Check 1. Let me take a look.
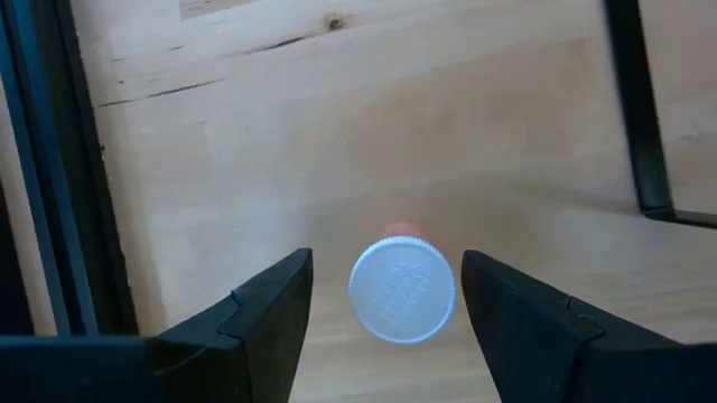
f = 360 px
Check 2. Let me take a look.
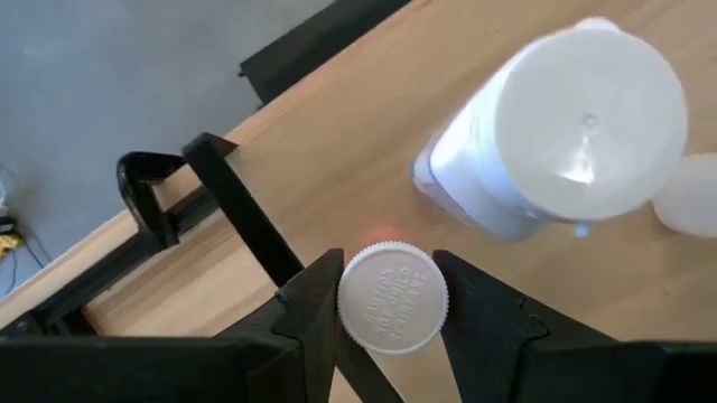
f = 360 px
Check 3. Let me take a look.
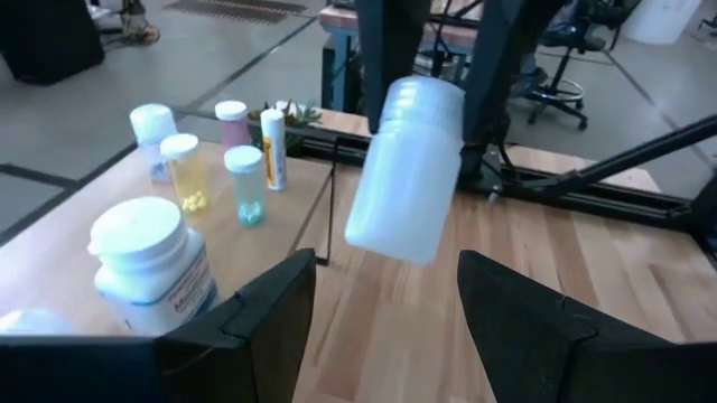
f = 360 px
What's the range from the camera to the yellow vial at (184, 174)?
284 mm
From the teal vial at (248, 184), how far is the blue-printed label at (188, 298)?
101 mm
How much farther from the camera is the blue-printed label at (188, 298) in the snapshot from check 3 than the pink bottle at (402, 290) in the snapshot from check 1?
104 mm
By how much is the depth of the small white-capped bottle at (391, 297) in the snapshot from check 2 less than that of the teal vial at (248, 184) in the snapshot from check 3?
181 mm
